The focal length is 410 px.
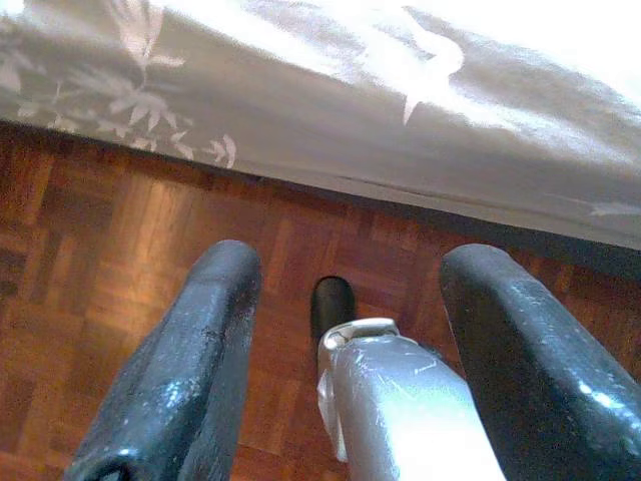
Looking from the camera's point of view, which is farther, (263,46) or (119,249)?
(119,249)

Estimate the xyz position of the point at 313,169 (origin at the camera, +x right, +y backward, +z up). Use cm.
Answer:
(-0.7, -36.0, 6.3)

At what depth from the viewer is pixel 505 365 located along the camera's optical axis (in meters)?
0.072

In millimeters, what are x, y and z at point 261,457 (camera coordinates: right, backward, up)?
(-100, -670, -363)

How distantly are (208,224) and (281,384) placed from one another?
29.2 cm

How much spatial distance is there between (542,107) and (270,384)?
1.900 feet

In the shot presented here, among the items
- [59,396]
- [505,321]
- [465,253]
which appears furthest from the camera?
[59,396]

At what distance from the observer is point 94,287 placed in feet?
2.204

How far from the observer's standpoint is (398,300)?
0.665 metres

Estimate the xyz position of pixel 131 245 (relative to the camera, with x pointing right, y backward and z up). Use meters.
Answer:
(-0.319, -0.672, -0.007)

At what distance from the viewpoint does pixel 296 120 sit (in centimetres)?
29.0

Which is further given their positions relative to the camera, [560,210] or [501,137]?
[560,210]

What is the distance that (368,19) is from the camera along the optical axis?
0.785 ft

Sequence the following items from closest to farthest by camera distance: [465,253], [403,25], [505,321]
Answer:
1. [505,321]
2. [465,253]
3. [403,25]

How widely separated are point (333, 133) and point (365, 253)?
1.286ft

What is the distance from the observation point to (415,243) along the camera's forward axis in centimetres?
66.1

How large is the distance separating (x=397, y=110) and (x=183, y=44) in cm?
14.7

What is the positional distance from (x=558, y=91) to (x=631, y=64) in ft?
0.128

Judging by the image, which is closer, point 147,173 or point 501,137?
point 501,137

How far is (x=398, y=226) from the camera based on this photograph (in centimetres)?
66.1

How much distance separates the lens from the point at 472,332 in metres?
0.090

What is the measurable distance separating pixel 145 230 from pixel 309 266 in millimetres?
281

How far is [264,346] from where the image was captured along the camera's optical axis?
670mm
